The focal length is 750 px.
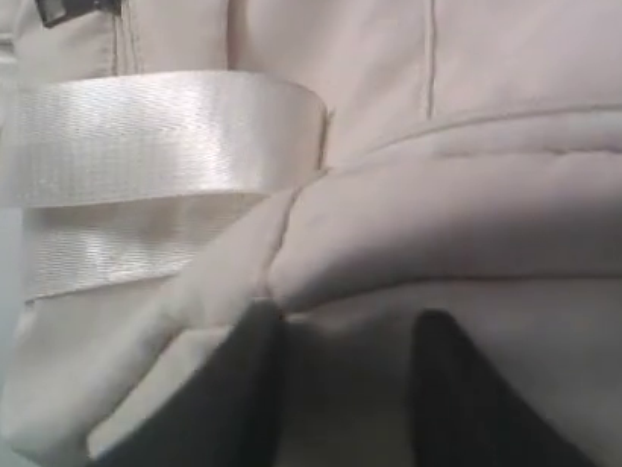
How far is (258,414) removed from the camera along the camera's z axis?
0.318ft

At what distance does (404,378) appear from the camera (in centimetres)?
11.8

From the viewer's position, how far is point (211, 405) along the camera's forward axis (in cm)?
8.8

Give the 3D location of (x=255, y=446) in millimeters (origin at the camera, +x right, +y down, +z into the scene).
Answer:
(-7, 27, 98)

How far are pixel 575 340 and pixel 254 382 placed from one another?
4.8cm

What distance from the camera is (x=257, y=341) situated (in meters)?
0.10

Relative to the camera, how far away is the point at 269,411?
0.346 ft

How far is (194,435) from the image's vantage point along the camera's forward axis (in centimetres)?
8.1

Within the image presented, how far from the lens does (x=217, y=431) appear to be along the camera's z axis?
83 mm

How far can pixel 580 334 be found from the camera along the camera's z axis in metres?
0.11

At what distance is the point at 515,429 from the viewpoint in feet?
0.28

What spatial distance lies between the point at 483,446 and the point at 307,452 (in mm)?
44

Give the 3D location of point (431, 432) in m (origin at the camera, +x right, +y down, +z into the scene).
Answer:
(0.016, 0.027, 0.103)

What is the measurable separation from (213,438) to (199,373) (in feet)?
0.05

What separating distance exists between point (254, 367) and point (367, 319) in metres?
0.02

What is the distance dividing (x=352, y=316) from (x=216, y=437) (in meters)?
0.04

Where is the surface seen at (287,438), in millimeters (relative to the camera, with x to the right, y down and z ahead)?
(-4, 32, 120)
